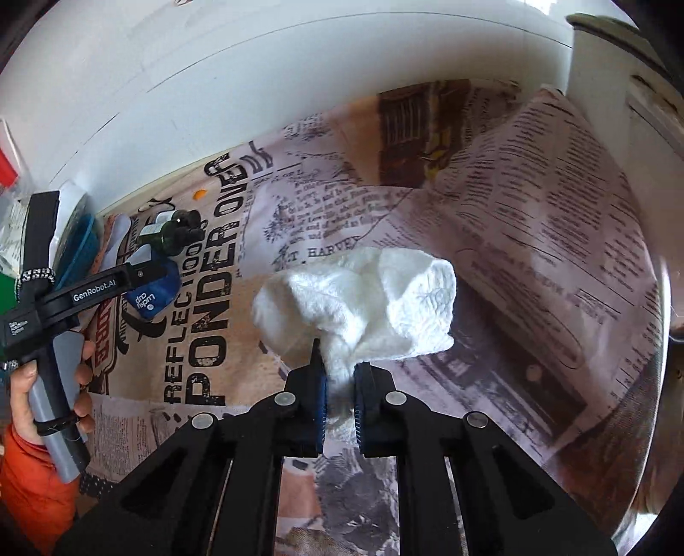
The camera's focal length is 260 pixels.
Is distance camera to the spot at pixel <370, 126> smaller than 44 centimetres? Yes
What is the distance between the camera and the spot at pixel <334, 111> (cm)? 24.3 centimetres
From where this photo was taken, how far away is the spot at pixel <260, 264> (cm)? 22.0 centimetres
